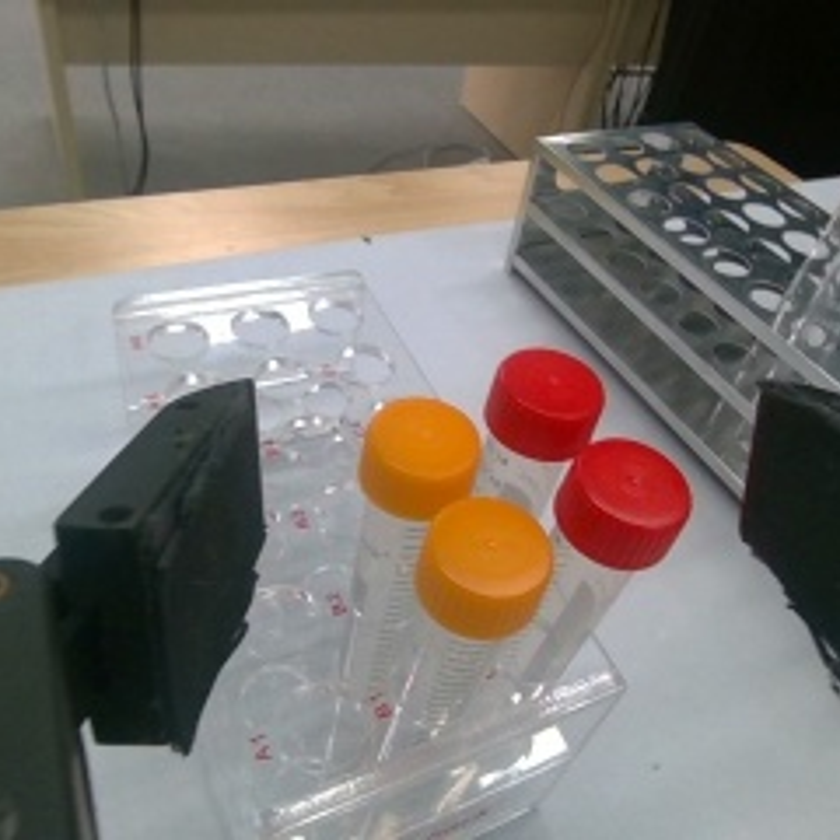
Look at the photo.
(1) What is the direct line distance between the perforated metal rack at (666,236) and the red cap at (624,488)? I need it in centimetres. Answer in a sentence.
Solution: The distance of the perforated metal rack at (666,236) from the red cap at (624,488) is about 20.9 cm.
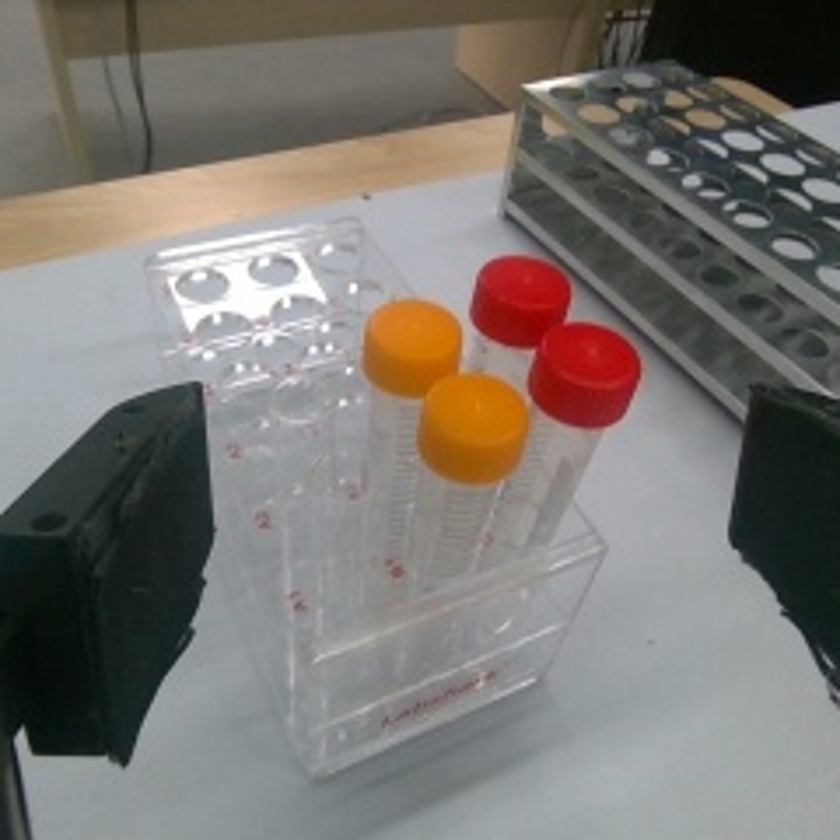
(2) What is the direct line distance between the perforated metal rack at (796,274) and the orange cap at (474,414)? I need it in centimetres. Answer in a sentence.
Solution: The distance of the perforated metal rack at (796,274) from the orange cap at (474,414) is about 18.8 cm.
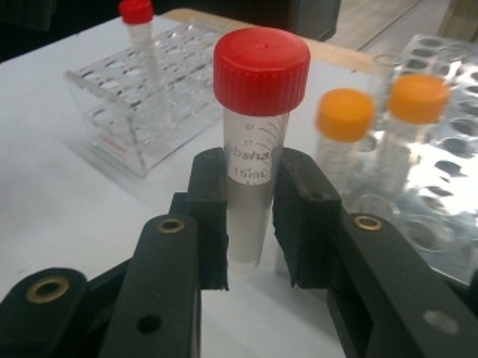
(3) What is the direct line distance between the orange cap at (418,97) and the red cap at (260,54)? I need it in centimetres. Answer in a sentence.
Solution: The distance of the orange cap at (418,97) from the red cap at (260,54) is about 8.8 cm.
